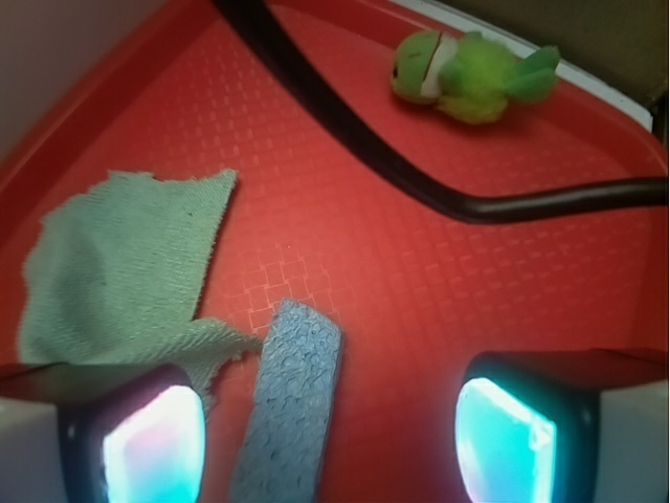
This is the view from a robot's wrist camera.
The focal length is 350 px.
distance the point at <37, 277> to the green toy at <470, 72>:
8 inches.
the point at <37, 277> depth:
5 inches.
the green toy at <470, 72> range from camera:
6 inches.
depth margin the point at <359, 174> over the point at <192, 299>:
1 inch.
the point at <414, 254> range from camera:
6 inches.
